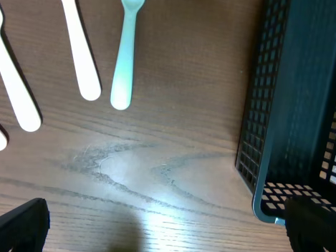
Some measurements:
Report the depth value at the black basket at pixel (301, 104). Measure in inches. 11.1 in
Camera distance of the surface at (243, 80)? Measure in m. 0.272 m
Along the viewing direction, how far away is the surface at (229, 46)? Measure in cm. 26.4 cm
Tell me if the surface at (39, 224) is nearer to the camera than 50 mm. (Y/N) N
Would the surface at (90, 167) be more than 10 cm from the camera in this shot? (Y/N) Y
